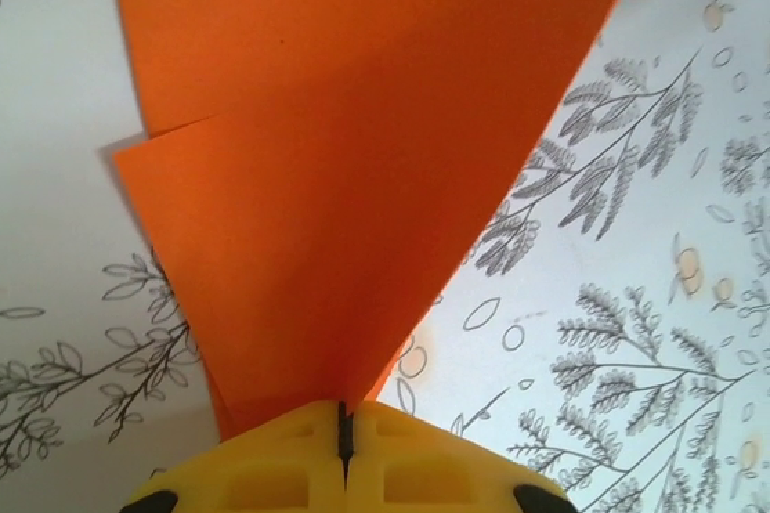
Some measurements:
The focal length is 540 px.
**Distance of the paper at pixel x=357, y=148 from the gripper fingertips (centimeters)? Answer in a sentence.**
The gap is 5.1 centimetres.

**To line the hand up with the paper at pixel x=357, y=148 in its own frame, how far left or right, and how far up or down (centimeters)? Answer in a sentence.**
Go 0.2 centimetres to the right and 4.1 centimetres up.

